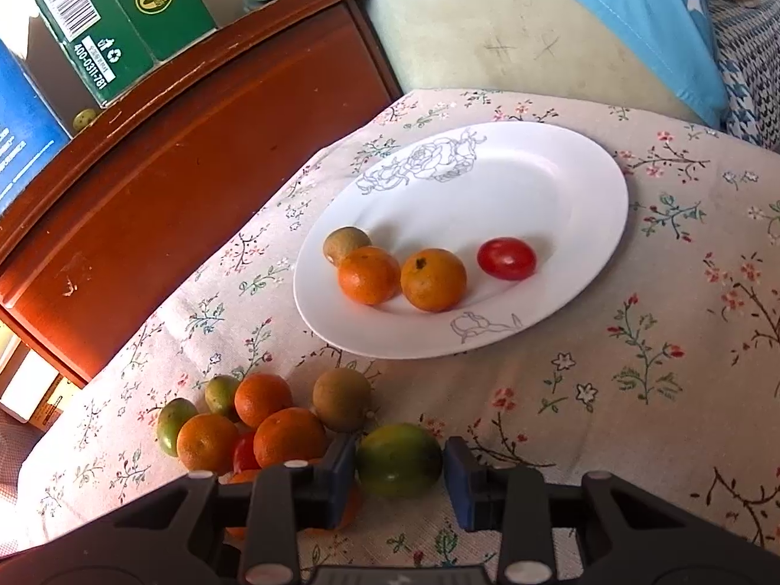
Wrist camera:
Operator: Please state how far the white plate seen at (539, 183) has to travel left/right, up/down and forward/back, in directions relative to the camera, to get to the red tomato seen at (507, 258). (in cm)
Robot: left 3.5 cm, down 5.7 cm, back 4.7 cm
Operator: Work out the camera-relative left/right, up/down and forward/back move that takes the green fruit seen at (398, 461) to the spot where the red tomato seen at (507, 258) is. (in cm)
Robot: right 5.0 cm, up 7.5 cm, forward 6.4 cm
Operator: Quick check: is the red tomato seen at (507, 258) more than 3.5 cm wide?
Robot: no
